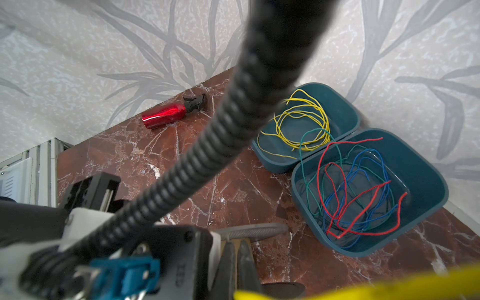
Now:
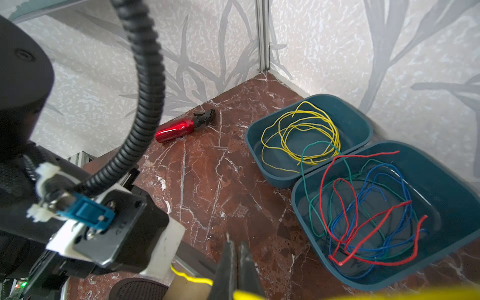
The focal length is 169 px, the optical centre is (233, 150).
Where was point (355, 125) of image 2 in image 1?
[344, 113]
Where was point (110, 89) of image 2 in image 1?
[87, 67]
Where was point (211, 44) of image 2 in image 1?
[201, 23]
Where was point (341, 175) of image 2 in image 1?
[331, 159]
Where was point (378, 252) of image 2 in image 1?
[362, 224]
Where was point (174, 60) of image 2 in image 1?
[161, 38]
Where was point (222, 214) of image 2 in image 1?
[222, 200]
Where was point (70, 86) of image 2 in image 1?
[37, 62]
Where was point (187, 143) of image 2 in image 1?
[179, 129]
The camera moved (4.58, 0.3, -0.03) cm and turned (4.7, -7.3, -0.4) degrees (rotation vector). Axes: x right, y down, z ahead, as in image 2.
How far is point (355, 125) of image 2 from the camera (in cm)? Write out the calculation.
Match in image 1: (344, 113)
Lens distortion: small
Corrected for the turn = (344, 113) rotated by (-4.7, 7.3, 0.4) degrees = (376, 125)
Disparity in x = 376 - 355 = 21 px
Pixels from centre = 376 - 233 = 143 px
Depth = (focal length * move right - pixels from centre * move ahead) / disparity = (169 * 4.58 - 143 * (-0.03)) / 21 = (774.02 - (-4.29)) / 21 = 778.31 / 21 = 37.1 cm
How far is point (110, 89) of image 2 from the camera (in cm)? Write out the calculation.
Match in image 1: (87, 67)
Lens distortion: small
Corrected for the turn = (87, 67) rotated by (-4.7, 7.3, 0.4) degrees = (125, 89)
Disparity in x = 125 - 110 = 15 px
Pixels from centre = 125 - 233 = -108 px
Depth = (focal length * move right - pixels from centre * move ahead) / disparity = (169 * 4.58 - (-108) * (-0.03)) / 15 = (774.02 - 3.24) / 15 = 770.78 / 15 = 51.4 cm
